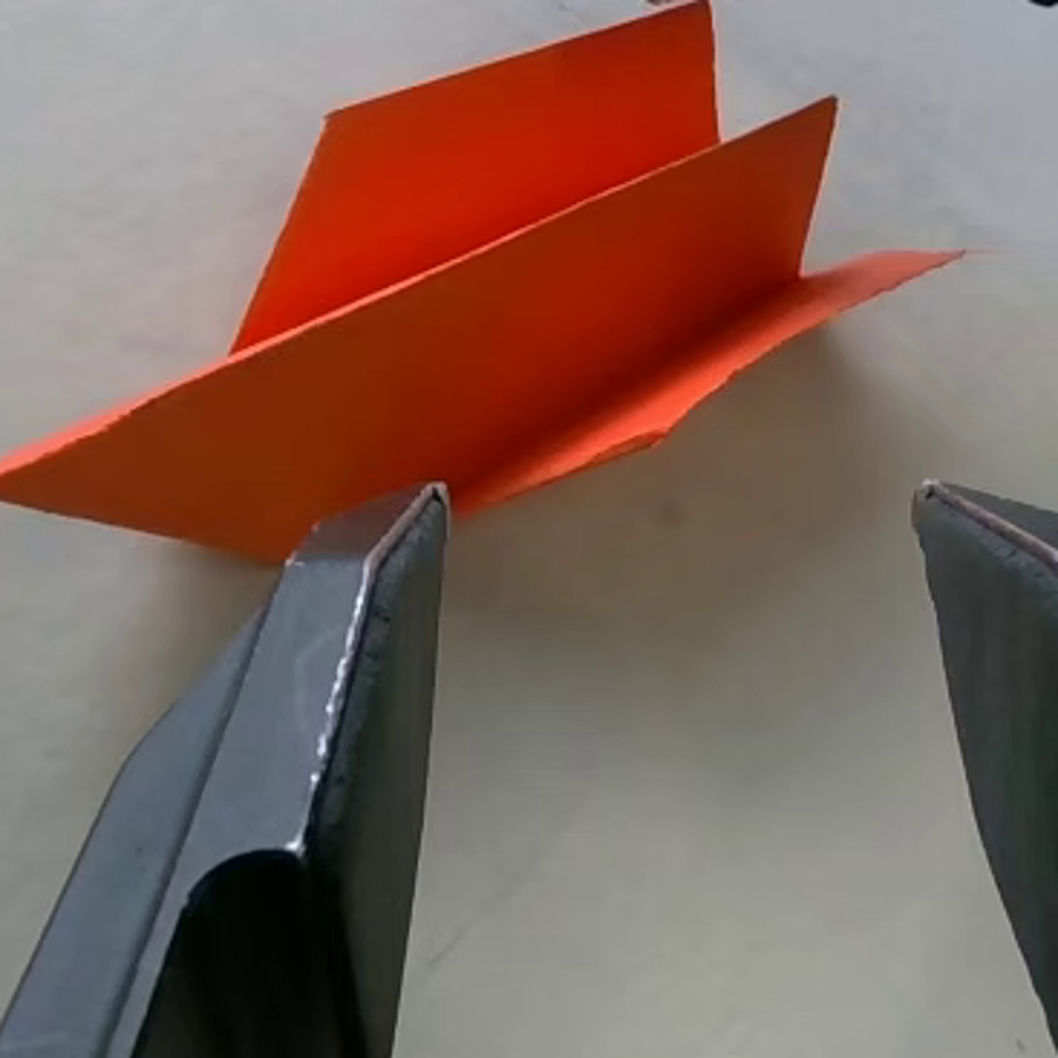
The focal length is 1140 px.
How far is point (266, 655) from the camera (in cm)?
6.9
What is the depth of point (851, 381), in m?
0.200
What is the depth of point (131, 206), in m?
0.180
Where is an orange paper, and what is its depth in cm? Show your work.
Pixel: (529, 255)
Edge pixels: (360, 106), (506, 498)
Apparent span = √((506 - 360)² + (498 - 106)²) = 418 px
Actual span ≈ 5.8 cm
Distance = focal length × actual span / apparent span = 1140 × 5.8 / 418 = 15.8 cm
